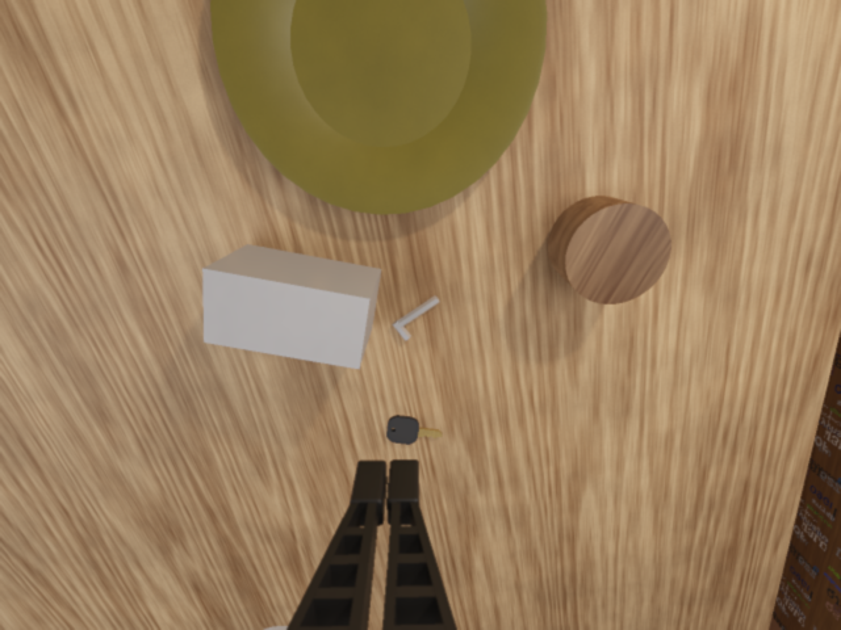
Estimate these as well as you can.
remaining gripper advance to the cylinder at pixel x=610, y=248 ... 13.2 cm.
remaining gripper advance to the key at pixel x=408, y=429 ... 17.6 cm.
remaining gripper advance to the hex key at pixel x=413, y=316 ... 17.1 cm.
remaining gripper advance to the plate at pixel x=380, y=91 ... 16.9 cm.
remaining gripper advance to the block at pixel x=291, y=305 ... 11.8 cm.
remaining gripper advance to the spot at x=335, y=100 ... 16.9 cm.
